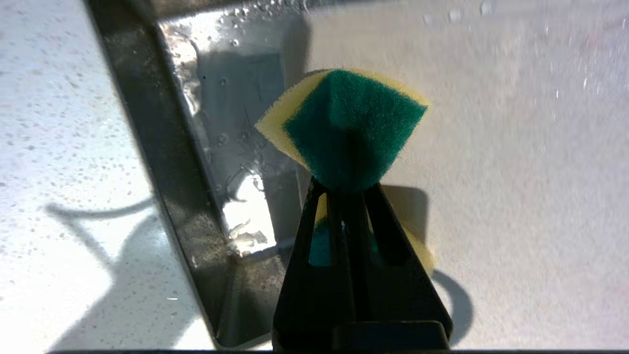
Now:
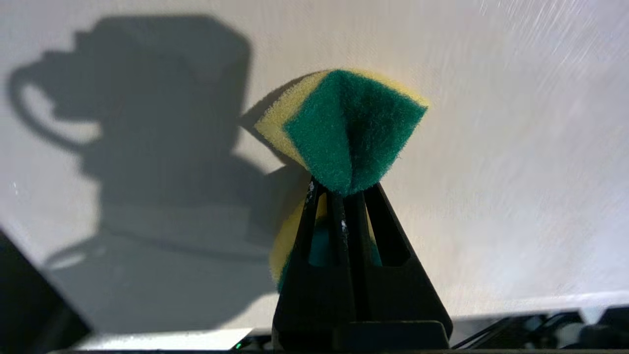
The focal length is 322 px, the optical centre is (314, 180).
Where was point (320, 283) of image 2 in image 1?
on the gripper
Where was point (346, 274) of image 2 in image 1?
on the gripper
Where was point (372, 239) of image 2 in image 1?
on the gripper
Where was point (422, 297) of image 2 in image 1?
on the gripper
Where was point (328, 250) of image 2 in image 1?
on the gripper
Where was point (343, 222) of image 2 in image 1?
on the gripper
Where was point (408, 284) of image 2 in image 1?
on the gripper
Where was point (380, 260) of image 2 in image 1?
on the gripper
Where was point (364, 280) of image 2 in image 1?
on the gripper
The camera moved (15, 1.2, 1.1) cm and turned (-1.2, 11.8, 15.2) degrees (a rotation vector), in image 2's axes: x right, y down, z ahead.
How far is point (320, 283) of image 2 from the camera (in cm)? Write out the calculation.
Same point in image 1: it moves with the camera, so can't triangulate
Estimated depth ≈ 8.0 cm
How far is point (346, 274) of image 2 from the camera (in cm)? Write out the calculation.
Same point in image 1: it moves with the camera, so can't triangulate
Estimated depth ≈ 8.2 cm
